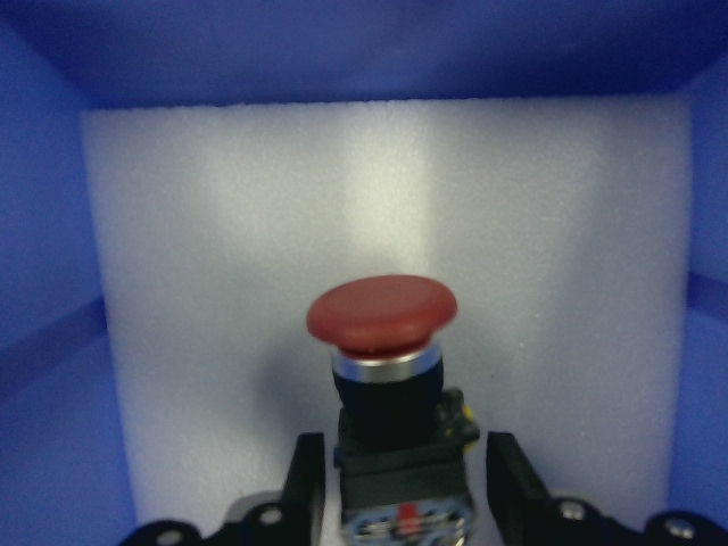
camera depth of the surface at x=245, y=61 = 13.0 cm
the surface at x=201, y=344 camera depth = 16.0 cm
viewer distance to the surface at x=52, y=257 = 13.0 cm
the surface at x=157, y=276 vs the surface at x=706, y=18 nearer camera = the surface at x=706, y=18
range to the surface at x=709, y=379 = 15.2 cm
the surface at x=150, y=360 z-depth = 16.0 cm
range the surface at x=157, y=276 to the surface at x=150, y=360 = 2.6 cm
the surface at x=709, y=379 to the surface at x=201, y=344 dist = 15.0 cm
